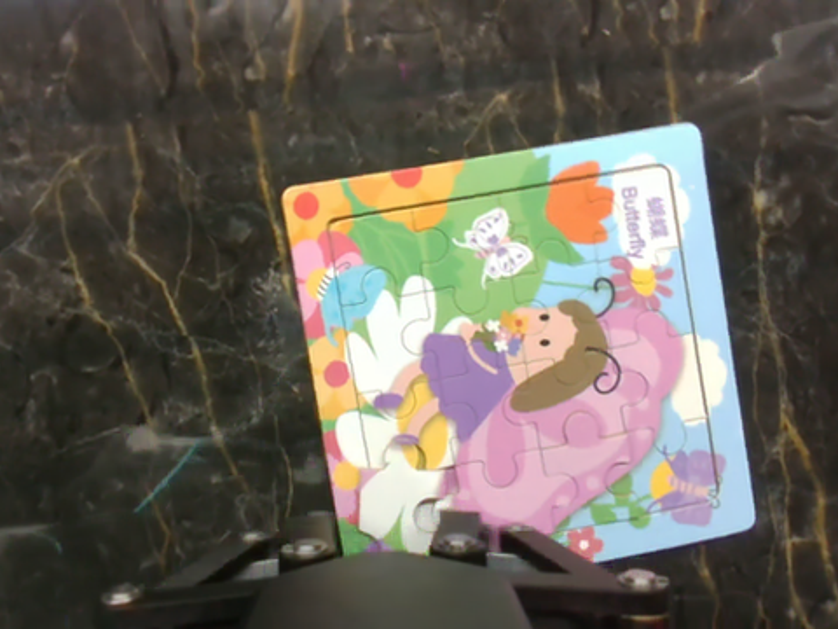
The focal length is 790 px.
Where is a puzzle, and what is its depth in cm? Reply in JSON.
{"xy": [514, 304], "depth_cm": 27.5}
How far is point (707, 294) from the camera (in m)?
0.282
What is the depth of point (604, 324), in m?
0.278
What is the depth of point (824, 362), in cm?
29.0
